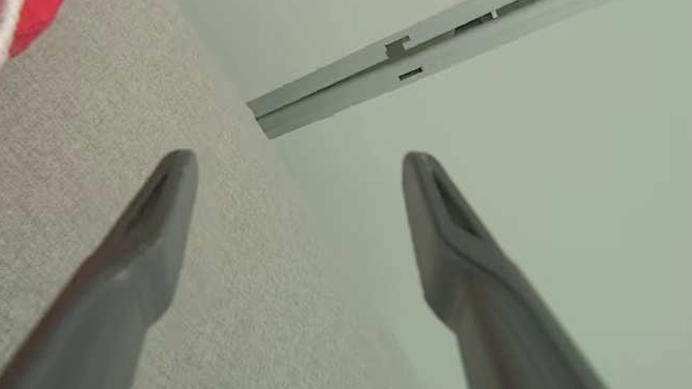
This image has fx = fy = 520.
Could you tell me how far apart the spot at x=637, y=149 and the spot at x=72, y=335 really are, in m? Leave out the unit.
0.907
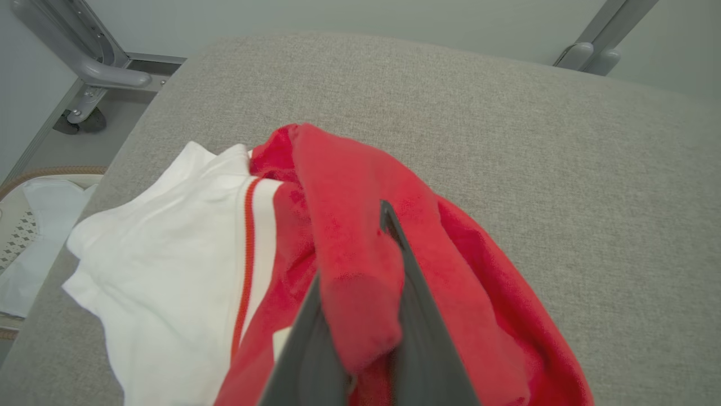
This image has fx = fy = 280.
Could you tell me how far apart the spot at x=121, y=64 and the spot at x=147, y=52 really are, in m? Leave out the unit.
0.085
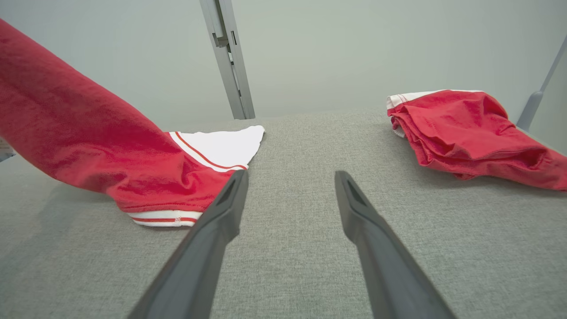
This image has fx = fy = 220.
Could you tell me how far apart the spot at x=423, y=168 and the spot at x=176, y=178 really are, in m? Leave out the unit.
0.277
